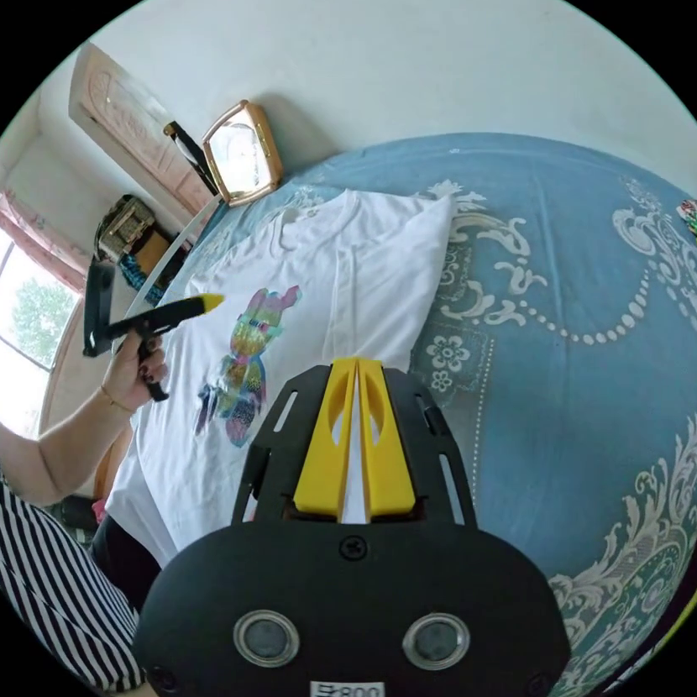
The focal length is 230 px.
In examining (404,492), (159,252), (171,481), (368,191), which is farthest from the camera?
(159,252)

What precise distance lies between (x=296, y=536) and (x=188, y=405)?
406mm

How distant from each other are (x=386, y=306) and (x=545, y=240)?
8.40 inches

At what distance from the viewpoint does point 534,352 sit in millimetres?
165

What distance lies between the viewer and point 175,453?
305 mm

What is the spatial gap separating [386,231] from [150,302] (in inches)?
119.53

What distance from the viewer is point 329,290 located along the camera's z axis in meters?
0.31

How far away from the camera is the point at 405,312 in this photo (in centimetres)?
23.8

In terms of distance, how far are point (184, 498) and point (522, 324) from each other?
0.48 metres

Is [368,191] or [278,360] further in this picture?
[368,191]

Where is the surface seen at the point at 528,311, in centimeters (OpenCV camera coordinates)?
(17.0, -3.9, 18.2)

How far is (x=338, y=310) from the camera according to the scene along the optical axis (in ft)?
0.94

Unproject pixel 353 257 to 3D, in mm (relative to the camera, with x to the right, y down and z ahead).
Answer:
(7, -129, 321)

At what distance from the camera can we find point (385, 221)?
327mm

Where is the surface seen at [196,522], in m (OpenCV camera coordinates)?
(-0.211, 0.232, 0.225)

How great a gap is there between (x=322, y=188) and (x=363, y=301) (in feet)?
1.37

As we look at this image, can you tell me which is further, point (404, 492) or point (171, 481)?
point (171, 481)

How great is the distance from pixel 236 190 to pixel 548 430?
1173mm

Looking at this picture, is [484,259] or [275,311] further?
[275,311]

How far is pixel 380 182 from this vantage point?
0.41 meters

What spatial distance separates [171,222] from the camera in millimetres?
1558

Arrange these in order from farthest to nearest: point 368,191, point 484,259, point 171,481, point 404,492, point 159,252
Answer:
point 159,252 → point 368,191 → point 171,481 → point 484,259 → point 404,492

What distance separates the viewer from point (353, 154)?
561 millimetres
